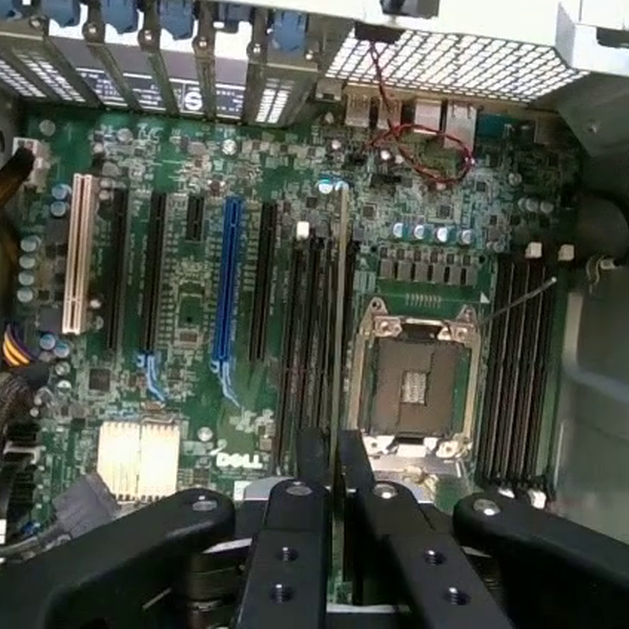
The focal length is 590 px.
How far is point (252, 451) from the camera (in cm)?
34.4
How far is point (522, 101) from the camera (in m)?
0.313
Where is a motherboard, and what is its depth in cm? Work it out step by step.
Position in the image: (230, 287)
Opposite edges: (14, 315), (530, 315)
Size in pixels = 530 - 14 = 516 px
True size ≈ 30.4 cm
Depth = focal length * true size / size in pixels = 590 * 30.4 / 516 = 34.8 cm
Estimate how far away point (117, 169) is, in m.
0.330
